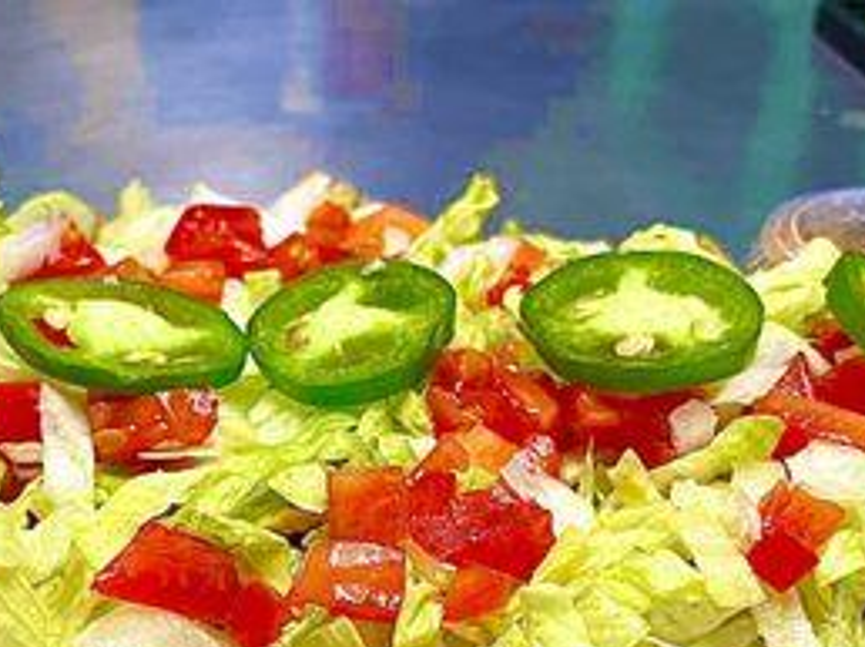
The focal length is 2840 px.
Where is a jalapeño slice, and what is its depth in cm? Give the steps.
Pixel: (642, 320)
Endpoints: (521, 320), (762, 323)
Size in the image = √((762 - 521)² + (323 - 320)²) = 241 px
Actual size ≈ 3.7 cm
Depth = focal length · actual size / size in the image = 2840 · 3.7 / 241 = 43.6 cm
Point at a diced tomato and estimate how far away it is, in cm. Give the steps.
Pixel: (196, 584)
Endpoints: (119, 554), (283, 621)
Size in the image = √((283 - 119)² + (621 - 554)²) = 177 px
Actual size ≈ 2.4 cm
Depth = focal length · actual size / size in the image = 2840 · 2.4 / 177 = 38.5 cm
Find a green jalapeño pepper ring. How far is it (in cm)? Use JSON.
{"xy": [119, 333], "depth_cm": 45.4}
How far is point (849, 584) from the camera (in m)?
0.40
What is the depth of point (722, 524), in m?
0.40
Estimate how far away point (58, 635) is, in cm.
38.9
